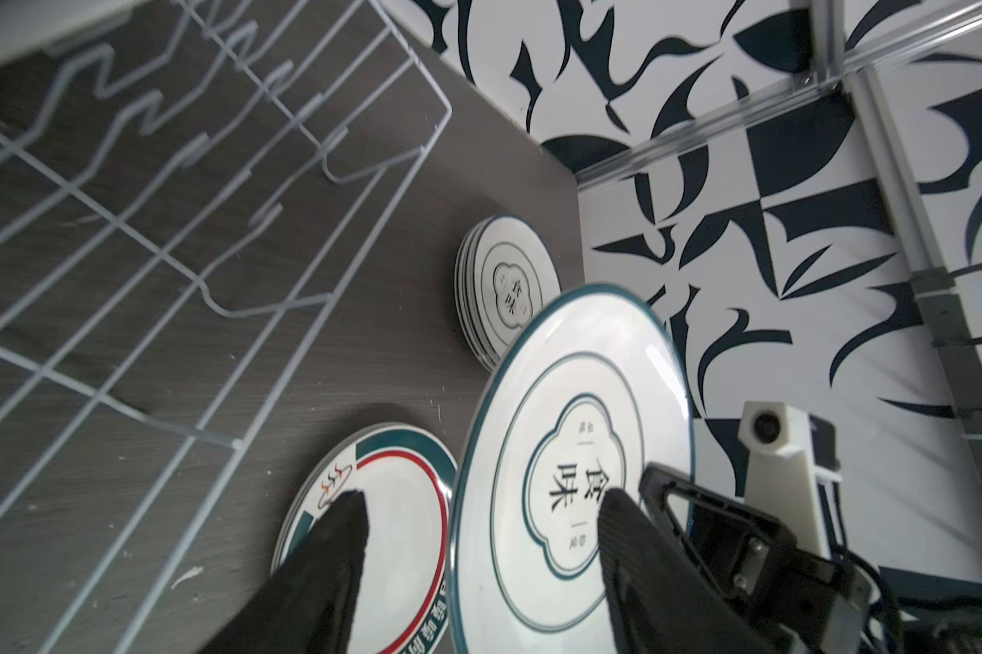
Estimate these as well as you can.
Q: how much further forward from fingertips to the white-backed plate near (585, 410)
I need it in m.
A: Ignoring sideways offset, the white-backed plate near (585, 410) is ahead of the fingertips along the tool axis by 0.083 metres.
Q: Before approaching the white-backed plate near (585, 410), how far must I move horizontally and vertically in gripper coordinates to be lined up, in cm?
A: The in-plane displacement from the gripper axis to the white-backed plate near (585, 410) amounts to 5.4 centimetres to the right and 4.5 centimetres down.
